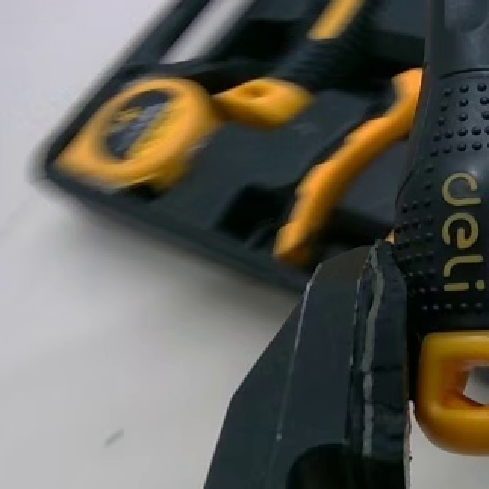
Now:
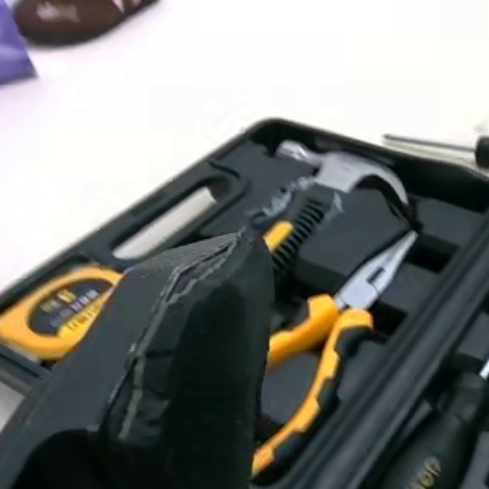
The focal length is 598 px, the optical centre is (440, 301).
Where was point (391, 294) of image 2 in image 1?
out of view
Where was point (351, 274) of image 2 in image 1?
hidden
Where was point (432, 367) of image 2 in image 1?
out of view
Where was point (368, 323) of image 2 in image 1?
hidden
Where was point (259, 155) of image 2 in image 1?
out of view
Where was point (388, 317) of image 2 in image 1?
out of view
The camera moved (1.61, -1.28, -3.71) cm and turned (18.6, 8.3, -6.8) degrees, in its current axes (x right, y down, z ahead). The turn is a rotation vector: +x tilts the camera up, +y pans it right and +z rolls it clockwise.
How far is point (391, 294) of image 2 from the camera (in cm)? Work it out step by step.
Match in image 1: out of view, so can't triangulate
Depth ≈ 28.8 cm
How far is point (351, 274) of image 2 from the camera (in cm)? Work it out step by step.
Match in image 1: hidden, so can't triangulate
Depth ≈ 29.7 cm
